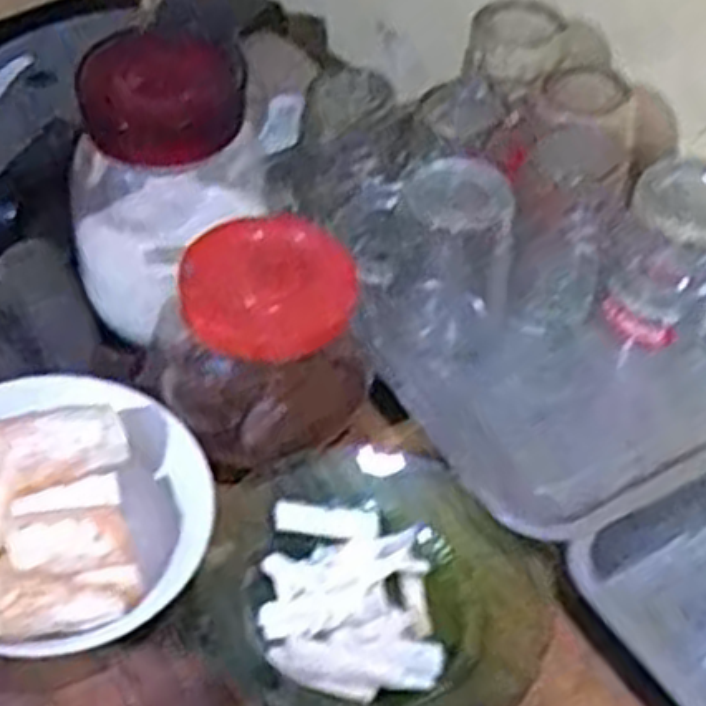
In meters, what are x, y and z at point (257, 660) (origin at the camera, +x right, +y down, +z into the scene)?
(-0.054, 0.173, 0.649)

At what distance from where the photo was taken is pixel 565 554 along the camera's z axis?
690 millimetres

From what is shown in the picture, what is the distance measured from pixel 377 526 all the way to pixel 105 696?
19.0cm

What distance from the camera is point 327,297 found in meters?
0.652

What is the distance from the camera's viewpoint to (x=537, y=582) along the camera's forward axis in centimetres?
70.7

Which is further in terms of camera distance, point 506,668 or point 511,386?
point 511,386

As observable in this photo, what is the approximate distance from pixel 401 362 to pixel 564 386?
11.2 cm

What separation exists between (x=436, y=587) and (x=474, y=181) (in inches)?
10.07

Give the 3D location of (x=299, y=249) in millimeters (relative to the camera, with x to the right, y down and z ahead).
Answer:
(-32, -60, 678)

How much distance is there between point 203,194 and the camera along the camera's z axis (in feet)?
2.698

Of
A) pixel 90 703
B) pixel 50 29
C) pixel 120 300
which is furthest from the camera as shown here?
pixel 50 29

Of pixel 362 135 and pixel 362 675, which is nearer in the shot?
pixel 362 675

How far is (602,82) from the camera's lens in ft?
2.737

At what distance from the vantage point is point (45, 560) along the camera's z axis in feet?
1.989

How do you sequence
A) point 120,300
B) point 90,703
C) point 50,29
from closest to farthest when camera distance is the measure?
point 90,703
point 120,300
point 50,29

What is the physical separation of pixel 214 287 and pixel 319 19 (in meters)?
0.708

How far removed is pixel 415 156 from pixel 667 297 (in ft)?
0.615

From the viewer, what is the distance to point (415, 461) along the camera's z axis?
0.735m

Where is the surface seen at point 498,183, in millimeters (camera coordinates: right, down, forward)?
(88, -106, 755)

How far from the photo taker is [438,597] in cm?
68.5

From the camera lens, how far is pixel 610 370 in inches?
32.13

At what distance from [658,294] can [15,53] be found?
0.675m

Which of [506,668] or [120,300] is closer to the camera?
[506,668]
